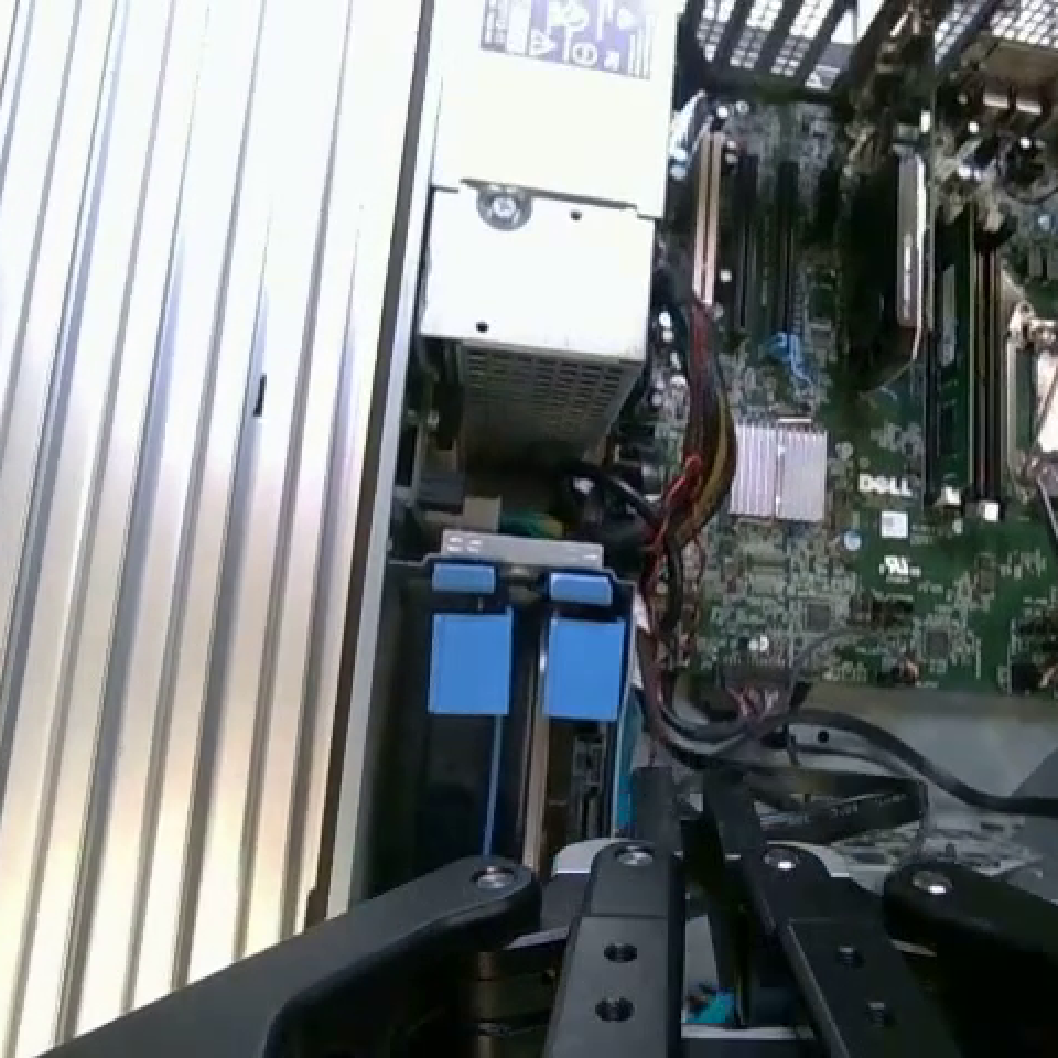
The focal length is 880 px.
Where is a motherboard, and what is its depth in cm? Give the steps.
Position in the image: (876, 538)
Edges: (960, 691), (1006, 195)
Apparent size = √((1006 - 960)² + (691 - 195)²) = 498 px
True size ≈ 24.5 cm
Distance from the camera = focal length × true size / apparent size = 880 × 24.5 / 498 = 43.3 cm
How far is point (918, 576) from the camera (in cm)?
40.3
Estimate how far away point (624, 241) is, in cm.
24.5
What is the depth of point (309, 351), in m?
0.388
